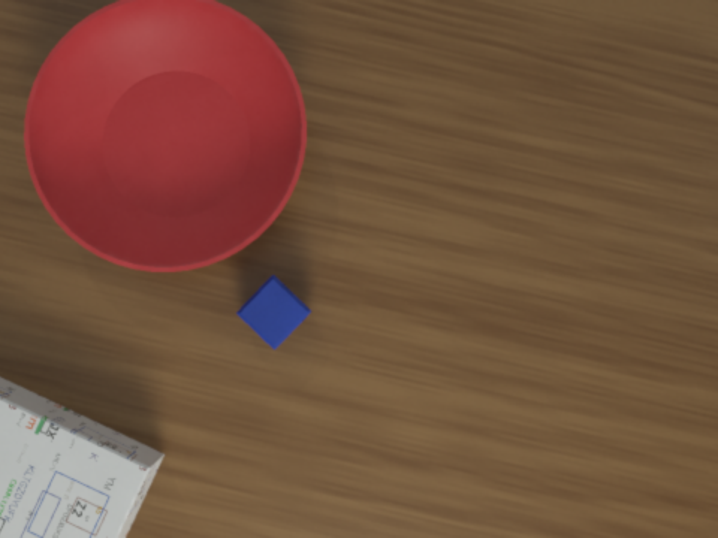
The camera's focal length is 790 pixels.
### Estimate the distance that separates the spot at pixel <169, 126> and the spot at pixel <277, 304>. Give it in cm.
8.1

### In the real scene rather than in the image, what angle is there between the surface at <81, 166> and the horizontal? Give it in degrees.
34

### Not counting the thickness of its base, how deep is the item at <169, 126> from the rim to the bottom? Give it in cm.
2.2

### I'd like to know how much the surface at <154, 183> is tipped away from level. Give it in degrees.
0

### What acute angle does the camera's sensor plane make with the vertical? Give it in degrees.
86

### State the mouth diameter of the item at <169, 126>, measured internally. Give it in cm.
9.7

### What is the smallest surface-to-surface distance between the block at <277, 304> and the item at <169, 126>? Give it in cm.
1.5

